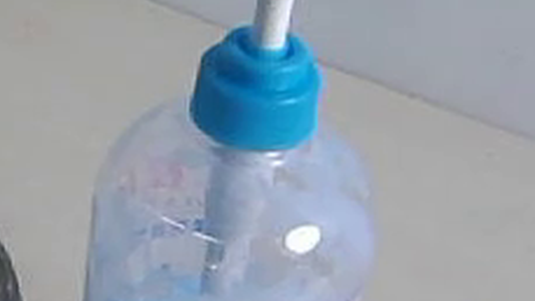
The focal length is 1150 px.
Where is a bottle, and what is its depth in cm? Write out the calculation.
Pixel: (232, 229)
Opposite edges: (109, 156), (370, 206)
Span in pixels = sqrt((370 - 109)^2 + (206 - 156)^2) = 266 px
Real span ≈ 7.8 cm
Depth = focal length * real span / span in pixels = 1150 * 7.8 / 266 = 33.7 cm
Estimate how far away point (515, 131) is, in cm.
68.1
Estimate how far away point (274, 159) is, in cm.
32.1
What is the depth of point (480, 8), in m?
0.653
